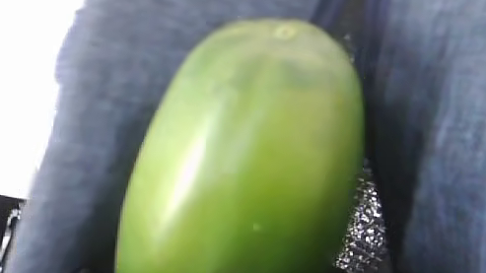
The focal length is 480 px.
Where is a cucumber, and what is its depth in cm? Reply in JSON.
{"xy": [238, 206], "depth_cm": 8.6}
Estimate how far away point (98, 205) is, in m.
0.113
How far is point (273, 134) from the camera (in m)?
0.084
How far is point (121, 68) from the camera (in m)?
0.109
